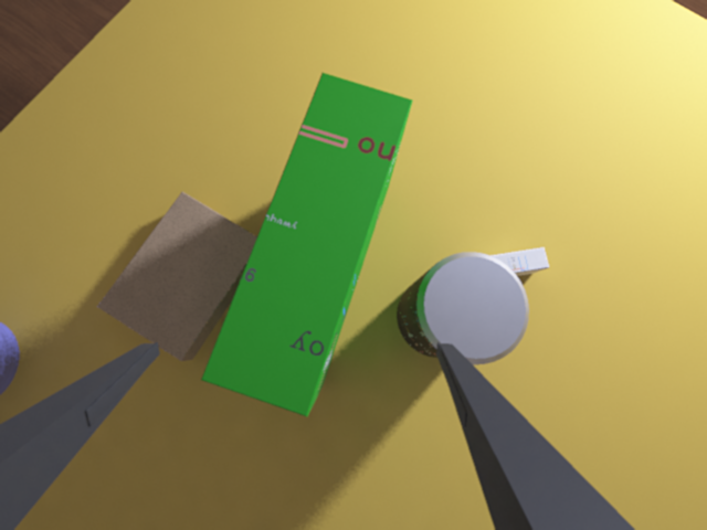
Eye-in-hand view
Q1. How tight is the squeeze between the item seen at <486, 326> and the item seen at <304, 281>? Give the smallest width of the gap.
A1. 1.7 inches

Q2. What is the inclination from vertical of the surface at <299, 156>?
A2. 90 deg

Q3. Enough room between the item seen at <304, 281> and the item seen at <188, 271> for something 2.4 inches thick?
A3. nope

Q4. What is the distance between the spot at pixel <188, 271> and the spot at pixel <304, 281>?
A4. 6.4 inches

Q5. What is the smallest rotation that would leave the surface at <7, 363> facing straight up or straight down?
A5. 82 deg

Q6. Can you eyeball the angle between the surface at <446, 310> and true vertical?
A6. 90 deg

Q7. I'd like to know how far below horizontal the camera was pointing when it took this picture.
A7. 79 deg

